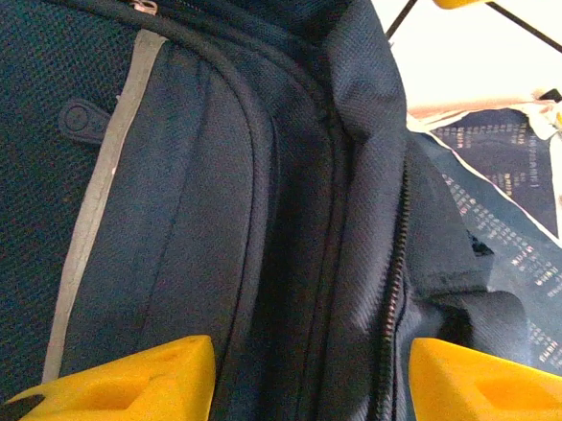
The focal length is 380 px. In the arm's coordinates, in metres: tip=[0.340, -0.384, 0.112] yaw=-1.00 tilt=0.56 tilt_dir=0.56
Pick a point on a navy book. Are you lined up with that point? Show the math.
Navy book: pixel (537, 265)
Going straight down, the gripper lands at: (310, 353)
Gap right in the image ~ 0.103 m
Gap up in the image ~ 0.021 m
Image right, in the arm's axes = (cos(yaw), sin(yaw)) = (cos(-1.00), sin(-1.00)) = (0.540, -0.841)
Image up, in the arm's axes = (-sin(yaw), cos(yaw)) = (0.841, 0.540)
Move = gap right * image right + gap up * image up = 0.103 * (0.540, -0.841) + 0.021 * (0.841, 0.540) = (0.073, -0.075) m
Target = tip + move = (0.340, -0.384) + (0.073, -0.075) = (0.413, -0.459) m
Distance to move = sqrt(0.073**2 + (-0.075)**2) = 0.105 m
Lined up (within 0.02 m)? 0.105 >= 0.02, so no
